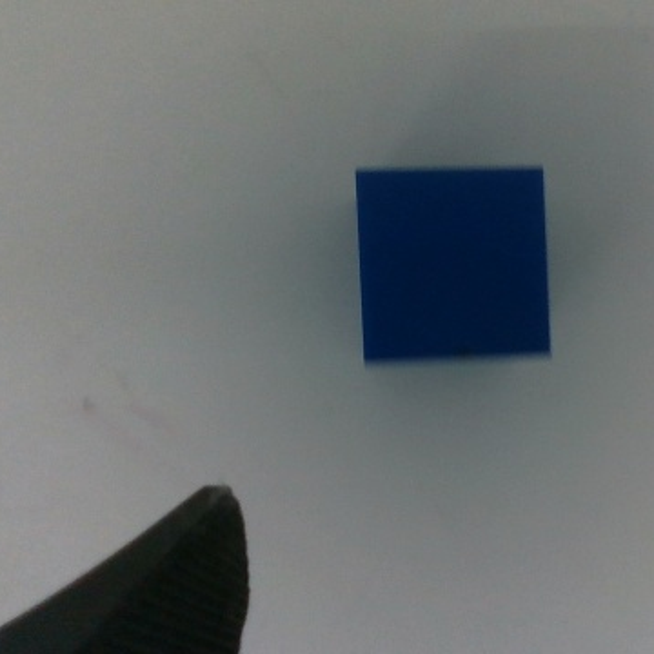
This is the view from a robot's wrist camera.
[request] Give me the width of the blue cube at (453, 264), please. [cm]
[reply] 5.1
